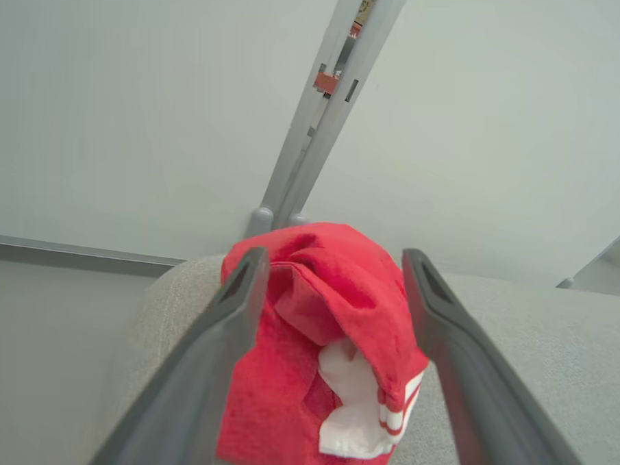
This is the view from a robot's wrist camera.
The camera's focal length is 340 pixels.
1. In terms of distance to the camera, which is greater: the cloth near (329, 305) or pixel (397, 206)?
Pixel (397, 206)
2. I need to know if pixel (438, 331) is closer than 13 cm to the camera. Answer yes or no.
Yes
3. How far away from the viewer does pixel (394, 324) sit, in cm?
16.5 cm
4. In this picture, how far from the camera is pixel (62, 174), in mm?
517 mm
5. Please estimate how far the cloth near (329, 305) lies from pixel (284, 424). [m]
0.078 m
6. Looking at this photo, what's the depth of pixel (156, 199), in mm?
577 mm
